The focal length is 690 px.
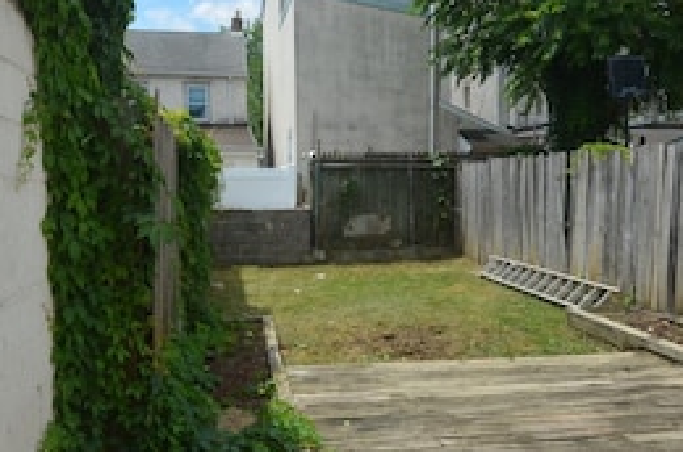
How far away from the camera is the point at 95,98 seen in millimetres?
2999

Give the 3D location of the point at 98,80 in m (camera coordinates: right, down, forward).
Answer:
(-1.06, -0.63, 3.05)

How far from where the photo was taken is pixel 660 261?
6.47m

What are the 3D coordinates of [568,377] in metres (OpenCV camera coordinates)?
(1.67, 1.12, 4.95)

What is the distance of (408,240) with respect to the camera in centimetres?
1257

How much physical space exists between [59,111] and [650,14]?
37.7 feet

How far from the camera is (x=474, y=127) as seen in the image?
55.5ft

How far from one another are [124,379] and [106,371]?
95 mm

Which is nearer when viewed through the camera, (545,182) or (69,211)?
(69,211)

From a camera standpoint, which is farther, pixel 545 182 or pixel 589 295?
pixel 545 182

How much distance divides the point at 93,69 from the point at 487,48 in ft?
38.0

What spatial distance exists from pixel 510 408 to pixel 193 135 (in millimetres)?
3045

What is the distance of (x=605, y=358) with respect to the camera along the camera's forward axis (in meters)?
5.49

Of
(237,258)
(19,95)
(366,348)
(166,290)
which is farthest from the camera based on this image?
(237,258)

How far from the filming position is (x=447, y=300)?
8.17 metres

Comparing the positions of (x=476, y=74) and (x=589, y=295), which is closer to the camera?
(x=589, y=295)

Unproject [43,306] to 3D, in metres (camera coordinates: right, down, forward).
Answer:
(-1.20, 0.33, 2.77)

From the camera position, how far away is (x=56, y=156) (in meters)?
2.88

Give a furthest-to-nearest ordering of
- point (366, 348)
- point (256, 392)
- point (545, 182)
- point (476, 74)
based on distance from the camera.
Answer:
point (476, 74) → point (545, 182) → point (366, 348) → point (256, 392)

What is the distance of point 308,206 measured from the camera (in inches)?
480

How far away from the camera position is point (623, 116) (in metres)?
11.8

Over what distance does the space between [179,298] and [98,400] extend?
1.53m

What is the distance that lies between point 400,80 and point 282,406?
12897 mm
